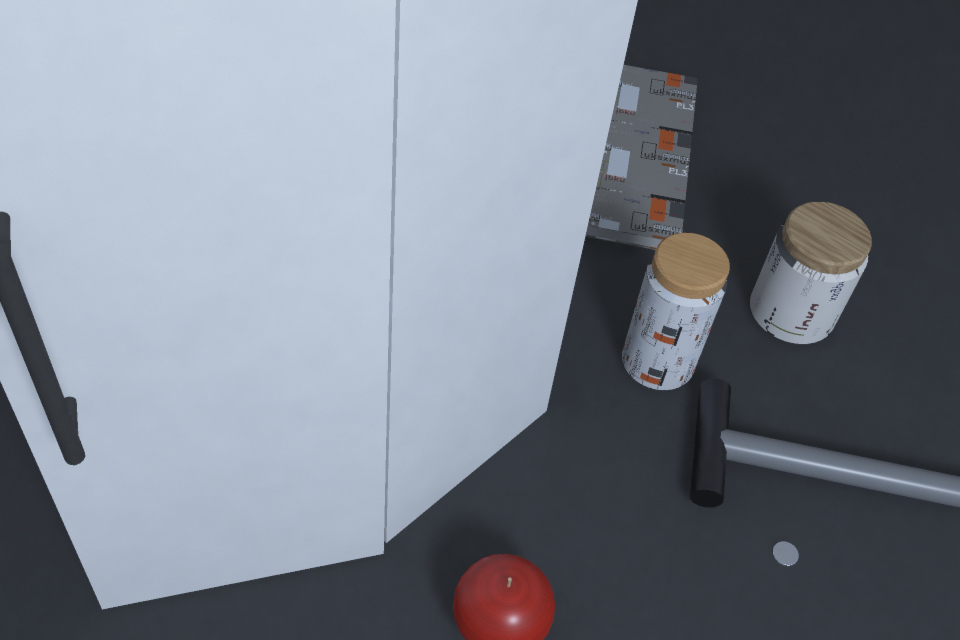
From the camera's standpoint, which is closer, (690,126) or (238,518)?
(238,518)

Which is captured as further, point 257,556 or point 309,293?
point 257,556

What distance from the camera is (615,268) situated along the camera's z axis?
106.8cm

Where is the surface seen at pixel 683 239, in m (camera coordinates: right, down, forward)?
(0.161, -0.064, 0.905)

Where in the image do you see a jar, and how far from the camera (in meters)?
[810,272], 0.955 meters

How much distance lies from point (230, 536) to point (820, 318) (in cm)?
53.4

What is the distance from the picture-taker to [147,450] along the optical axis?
2.234 feet

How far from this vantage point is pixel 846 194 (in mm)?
1153

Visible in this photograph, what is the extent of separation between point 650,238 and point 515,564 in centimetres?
39.4

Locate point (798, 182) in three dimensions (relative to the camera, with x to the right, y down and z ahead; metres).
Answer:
(0.323, -0.140, 1.158)

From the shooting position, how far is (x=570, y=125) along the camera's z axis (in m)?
0.67

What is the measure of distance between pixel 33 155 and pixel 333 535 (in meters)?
0.42

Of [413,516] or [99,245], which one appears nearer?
[99,245]

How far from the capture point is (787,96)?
4.067 feet

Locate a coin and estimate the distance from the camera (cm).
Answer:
(785, 553), 89.5 cm

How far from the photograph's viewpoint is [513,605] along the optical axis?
0.78 m

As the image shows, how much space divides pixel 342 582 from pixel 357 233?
0.37 m

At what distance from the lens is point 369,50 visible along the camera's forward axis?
48.7cm

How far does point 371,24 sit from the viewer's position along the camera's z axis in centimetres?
47.7
